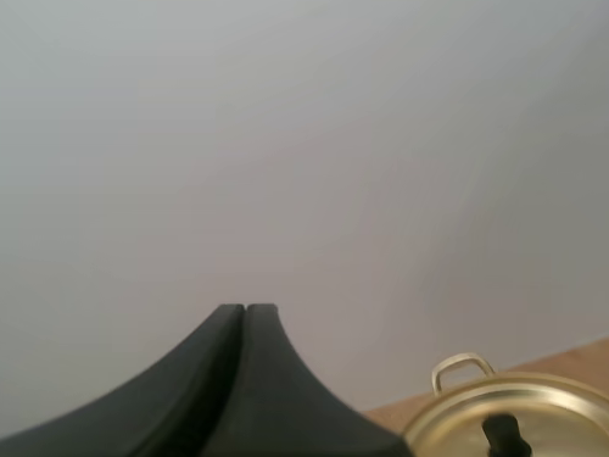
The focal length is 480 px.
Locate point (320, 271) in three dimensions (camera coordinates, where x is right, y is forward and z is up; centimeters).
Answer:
(1.7, 50.2, -4.5)

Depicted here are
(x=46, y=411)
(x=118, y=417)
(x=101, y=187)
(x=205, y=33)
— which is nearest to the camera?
(x=118, y=417)

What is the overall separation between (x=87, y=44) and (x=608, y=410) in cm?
52.5

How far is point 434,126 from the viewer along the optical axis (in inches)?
18.18

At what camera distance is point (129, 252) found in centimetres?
50.0

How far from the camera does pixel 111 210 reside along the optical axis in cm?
48.8

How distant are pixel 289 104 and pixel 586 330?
397 millimetres

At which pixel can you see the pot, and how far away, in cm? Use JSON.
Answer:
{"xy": [537, 449], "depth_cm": 31.0}

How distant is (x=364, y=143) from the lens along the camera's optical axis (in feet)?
1.531

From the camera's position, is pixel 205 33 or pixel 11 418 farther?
pixel 11 418

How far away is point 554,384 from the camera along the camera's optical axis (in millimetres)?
362

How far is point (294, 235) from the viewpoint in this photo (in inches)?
19.39

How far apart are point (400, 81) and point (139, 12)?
255 millimetres

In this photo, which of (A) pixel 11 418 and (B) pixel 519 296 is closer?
(B) pixel 519 296

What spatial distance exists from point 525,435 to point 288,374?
310 mm

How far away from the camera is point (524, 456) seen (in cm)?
30.6

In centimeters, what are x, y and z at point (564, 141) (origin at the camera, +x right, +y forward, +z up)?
(25.6, 46.2, 8.5)

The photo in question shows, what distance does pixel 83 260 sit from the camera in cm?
50.3
